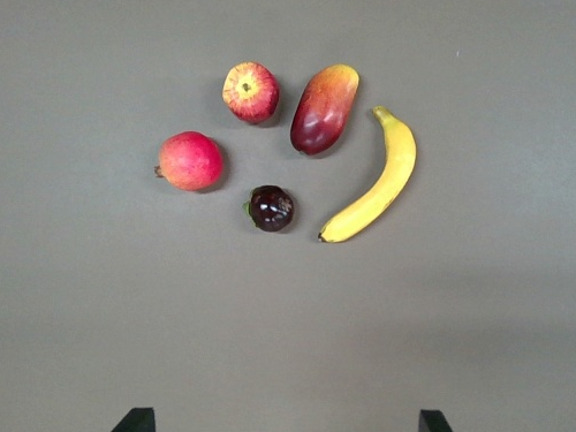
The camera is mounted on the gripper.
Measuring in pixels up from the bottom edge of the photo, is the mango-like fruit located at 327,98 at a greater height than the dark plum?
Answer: yes
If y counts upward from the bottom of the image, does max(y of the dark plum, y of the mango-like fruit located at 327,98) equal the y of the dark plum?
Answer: no
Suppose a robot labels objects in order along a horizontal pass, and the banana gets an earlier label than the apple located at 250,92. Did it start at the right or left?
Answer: right
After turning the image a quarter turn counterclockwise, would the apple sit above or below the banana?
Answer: below
